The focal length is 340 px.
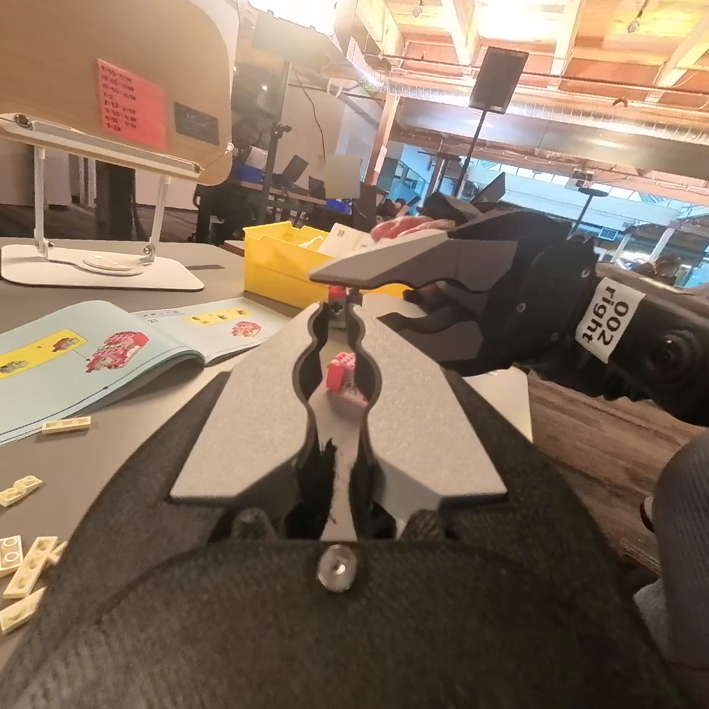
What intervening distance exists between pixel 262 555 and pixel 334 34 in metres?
1.078

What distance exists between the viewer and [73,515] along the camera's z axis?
16.9 centimetres

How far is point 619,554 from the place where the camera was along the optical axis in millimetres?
1228

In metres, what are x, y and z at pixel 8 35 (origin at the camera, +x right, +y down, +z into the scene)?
(-0.348, -0.321, 0.309)

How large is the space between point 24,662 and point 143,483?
0.026m

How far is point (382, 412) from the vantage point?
0.274 feet

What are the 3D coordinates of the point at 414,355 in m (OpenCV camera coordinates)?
(0.018, 0.000, 0.103)

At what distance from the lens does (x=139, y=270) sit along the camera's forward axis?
0.481 metres

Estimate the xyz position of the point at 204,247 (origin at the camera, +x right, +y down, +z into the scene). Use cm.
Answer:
(-34.6, -24.9, 74.8)

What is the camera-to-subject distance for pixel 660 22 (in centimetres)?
359.3

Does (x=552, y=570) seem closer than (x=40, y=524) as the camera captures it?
Yes

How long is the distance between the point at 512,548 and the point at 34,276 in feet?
1.737

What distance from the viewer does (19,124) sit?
31.5 centimetres

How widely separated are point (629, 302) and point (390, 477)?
0.165m

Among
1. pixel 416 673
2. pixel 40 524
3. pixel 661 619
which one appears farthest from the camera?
pixel 661 619

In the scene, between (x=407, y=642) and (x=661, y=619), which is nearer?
(x=407, y=642)

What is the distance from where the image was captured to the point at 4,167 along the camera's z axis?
280.5cm

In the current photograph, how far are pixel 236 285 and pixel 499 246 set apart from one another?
49.9cm

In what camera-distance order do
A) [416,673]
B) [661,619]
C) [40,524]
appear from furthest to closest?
[661,619], [40,524], [416,673]

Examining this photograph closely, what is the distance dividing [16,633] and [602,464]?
214.6cm

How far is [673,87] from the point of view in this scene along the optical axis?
13.246 feet

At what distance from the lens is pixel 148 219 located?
11.937ft

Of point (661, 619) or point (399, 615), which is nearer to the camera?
point (399, 615)
